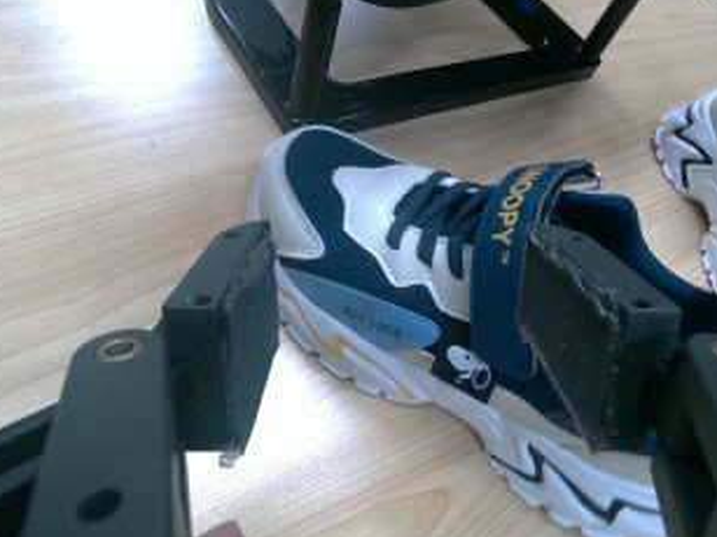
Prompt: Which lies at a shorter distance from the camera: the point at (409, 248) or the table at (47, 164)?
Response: point at (409, 248)

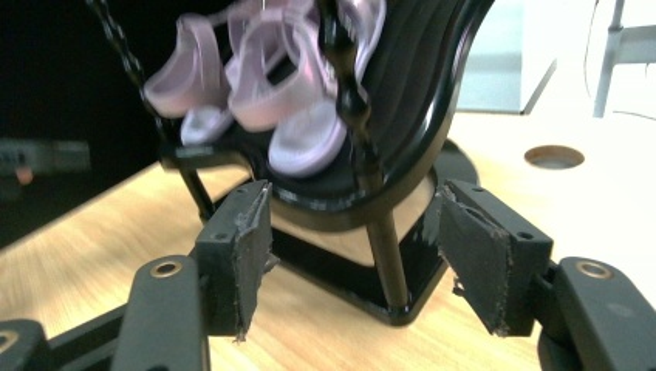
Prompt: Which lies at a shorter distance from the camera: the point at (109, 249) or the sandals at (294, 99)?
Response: sandals at (294, 99)

